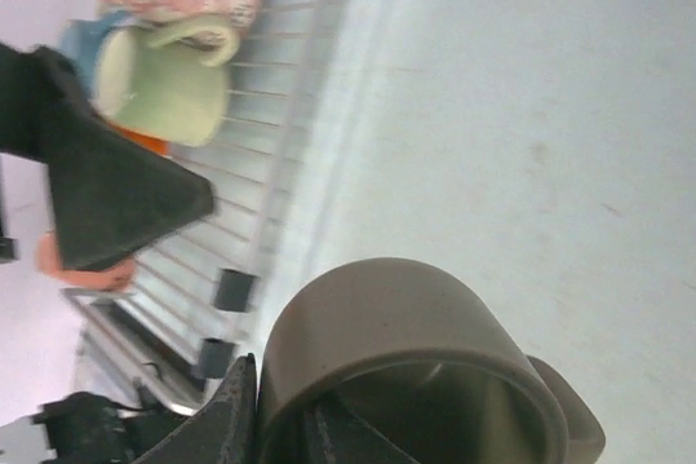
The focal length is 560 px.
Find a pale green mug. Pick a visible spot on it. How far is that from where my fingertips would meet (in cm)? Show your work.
Where the fingertips would meet: pixel (277, 370), depth ≈ 14.9 cm
Pale green mug: pixel (163, 79), depth ≈ 46.3 cm
Forward = object depth − fingertip depth = 46.3 − 14.9 = 31.4 cm
Right of the fingertips ≈ -9.9 cm
Down from the fingertips ≈ -20.6 cm
Straight-line distance = √(forward² + right² + down²) = √(31.4² + (-9.9)² + (-20.6)²) = 38.8 cm
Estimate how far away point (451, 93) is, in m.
0.373
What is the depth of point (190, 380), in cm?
61.4
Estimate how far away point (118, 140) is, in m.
0.218
